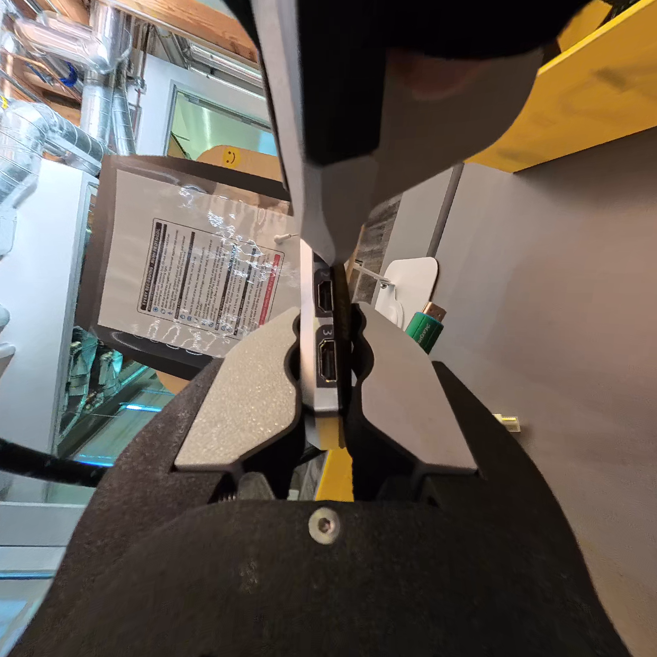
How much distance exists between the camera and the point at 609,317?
18.6 centimetres

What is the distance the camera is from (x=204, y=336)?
14.90 inches

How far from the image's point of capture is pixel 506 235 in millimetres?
282

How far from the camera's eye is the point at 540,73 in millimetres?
156

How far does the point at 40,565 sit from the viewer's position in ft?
7.670

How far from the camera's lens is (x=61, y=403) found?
2477 mm

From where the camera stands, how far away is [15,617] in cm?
207.4

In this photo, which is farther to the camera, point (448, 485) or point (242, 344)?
point (242, 344)

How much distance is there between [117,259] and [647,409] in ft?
1.736

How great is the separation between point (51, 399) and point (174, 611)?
11.079 ft

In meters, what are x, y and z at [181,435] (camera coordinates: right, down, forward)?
(-0.036, 0.026, 0.068)

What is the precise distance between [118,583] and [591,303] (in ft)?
0.900

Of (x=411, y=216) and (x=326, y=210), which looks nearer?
(x=326, y=210)

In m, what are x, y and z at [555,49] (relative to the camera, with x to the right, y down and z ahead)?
(0.175, -0.215, 0.216)

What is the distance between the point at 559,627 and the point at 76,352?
4.010 meters

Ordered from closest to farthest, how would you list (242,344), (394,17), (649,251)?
(394,17), (242,344), (649,251)

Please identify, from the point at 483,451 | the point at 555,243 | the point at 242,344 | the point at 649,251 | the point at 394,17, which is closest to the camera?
the point at 394,17

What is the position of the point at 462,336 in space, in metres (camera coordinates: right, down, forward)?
(0.148, 0.009, 0.309)

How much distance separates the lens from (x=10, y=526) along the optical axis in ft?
7.817

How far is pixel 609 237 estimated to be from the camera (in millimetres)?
196

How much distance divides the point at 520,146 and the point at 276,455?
30.5 cm

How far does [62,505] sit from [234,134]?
4552 millimetres

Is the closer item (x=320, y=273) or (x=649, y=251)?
(x=320, y=273)
